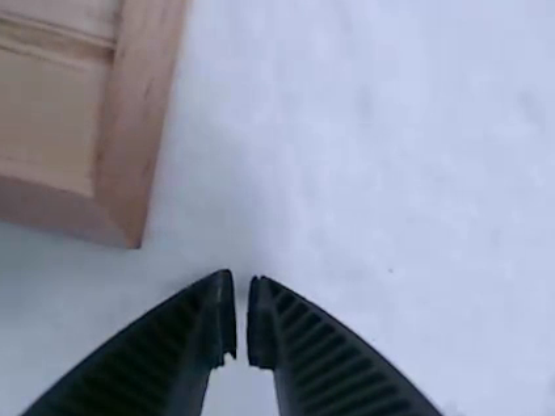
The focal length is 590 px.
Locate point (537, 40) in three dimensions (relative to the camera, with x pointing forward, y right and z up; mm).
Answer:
(108, 47, 30)

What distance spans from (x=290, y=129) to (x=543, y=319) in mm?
70

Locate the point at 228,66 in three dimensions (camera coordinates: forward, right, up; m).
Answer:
(0.110, -0.009, 0.026)

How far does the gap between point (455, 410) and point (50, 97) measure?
0.370 feet

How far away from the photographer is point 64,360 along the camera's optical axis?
137mm

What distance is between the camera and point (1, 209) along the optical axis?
0.390 ft

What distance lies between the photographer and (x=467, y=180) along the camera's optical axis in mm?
118

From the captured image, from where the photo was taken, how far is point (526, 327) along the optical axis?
0.132 metres

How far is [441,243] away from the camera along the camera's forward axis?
0.406ft

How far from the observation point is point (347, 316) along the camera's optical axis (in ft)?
0.431

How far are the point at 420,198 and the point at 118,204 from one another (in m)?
0.060

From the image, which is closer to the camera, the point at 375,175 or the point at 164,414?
the point at 164,414

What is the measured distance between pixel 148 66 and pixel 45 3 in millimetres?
20

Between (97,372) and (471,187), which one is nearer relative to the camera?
(97,372)

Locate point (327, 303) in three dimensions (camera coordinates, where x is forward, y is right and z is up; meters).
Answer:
(0.130, 0.011, -0.021)

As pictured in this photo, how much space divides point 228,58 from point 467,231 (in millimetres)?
60

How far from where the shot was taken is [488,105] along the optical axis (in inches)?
4.43

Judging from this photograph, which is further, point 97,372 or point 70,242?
point 70,242

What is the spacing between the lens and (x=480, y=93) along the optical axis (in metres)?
0.112

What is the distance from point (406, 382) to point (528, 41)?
64mm

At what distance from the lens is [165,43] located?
0.106 metres
